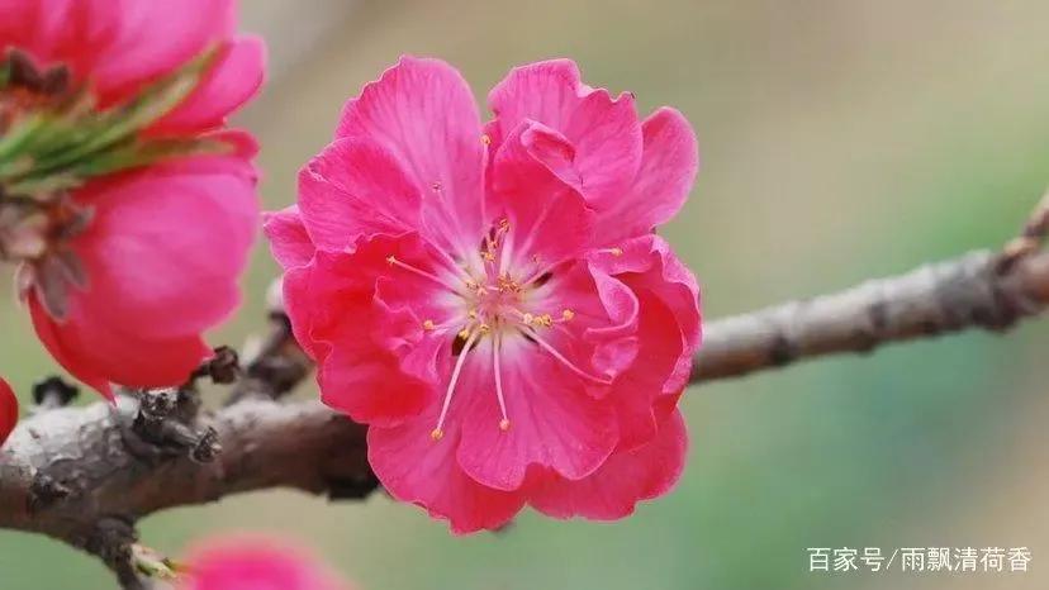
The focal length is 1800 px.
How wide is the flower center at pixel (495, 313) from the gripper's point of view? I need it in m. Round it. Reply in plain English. The flower center at pixel (495, 313) measures 0.02 m across.
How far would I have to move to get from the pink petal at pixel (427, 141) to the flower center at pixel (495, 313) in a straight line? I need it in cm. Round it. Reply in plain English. The Euclidean distance from the pink petal at pixel (427, 141) to the flower center at pixel (495, 313) measures 2 cm.
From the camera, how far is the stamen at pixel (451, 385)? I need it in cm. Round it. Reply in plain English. The stamen at pixel (451, 385) has a depth from the camera of 16 cm.
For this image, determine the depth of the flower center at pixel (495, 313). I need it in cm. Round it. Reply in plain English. The distance from the camera to the flower center at pixel (495, 313) is 17 cm.
